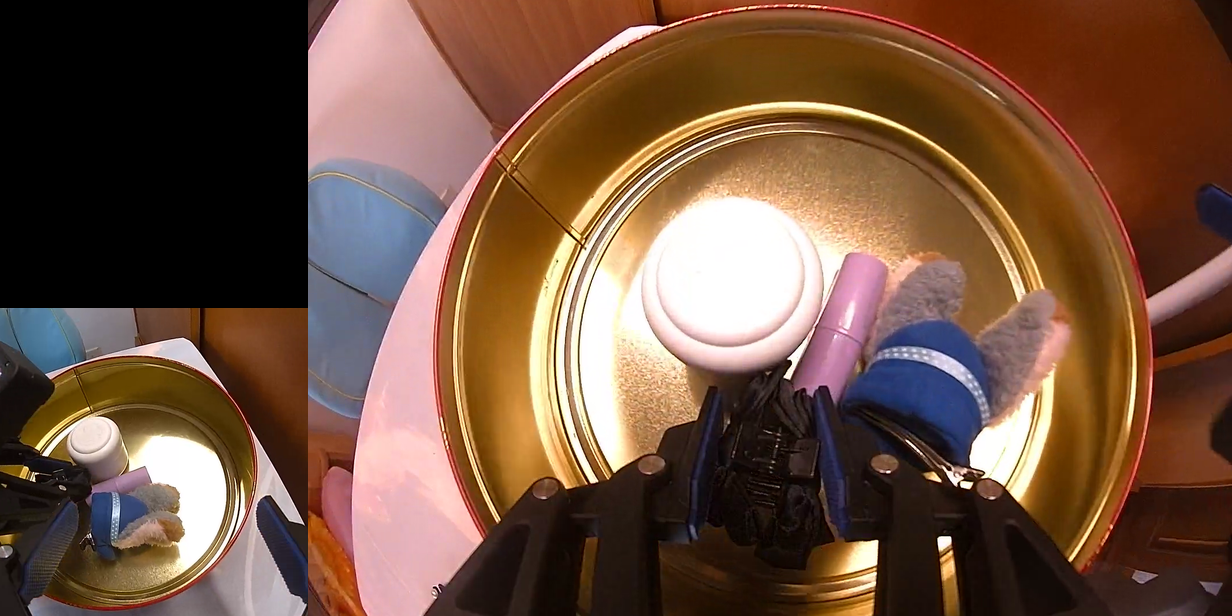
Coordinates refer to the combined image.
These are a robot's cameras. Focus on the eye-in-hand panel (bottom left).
Side to side, the width of the white jar at <97, 445> is about 55 mm.
